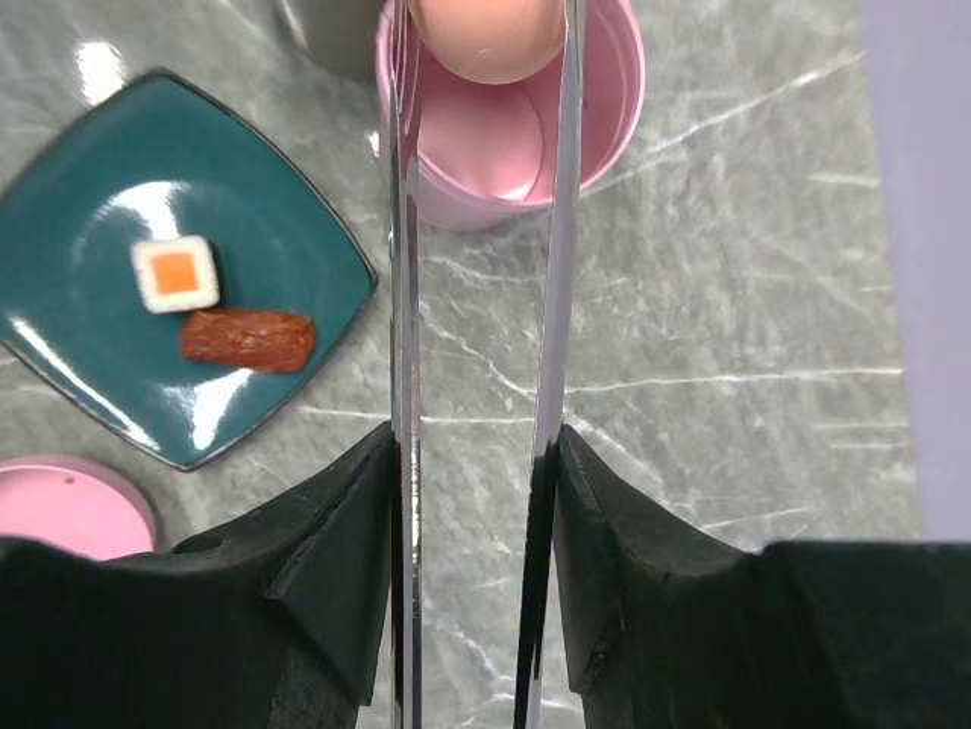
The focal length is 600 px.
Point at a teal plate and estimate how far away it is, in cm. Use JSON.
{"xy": [160, 163], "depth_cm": 33.6}
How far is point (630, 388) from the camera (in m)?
0.432
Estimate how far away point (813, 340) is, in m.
0.455
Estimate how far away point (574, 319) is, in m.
0.415
